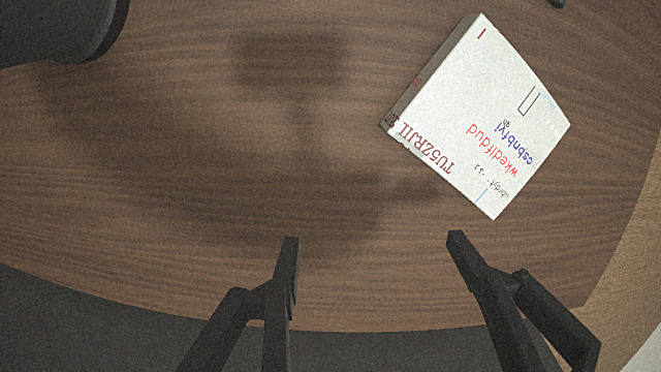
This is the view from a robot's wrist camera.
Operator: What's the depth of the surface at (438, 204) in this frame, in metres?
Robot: 0.23 m
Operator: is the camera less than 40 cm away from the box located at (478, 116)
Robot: Yes
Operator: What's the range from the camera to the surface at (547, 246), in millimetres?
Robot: 257 mm
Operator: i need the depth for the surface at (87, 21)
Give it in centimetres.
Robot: 13 cm
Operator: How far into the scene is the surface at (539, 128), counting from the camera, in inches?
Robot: 7 in
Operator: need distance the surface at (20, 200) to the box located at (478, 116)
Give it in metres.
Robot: 0.46 m
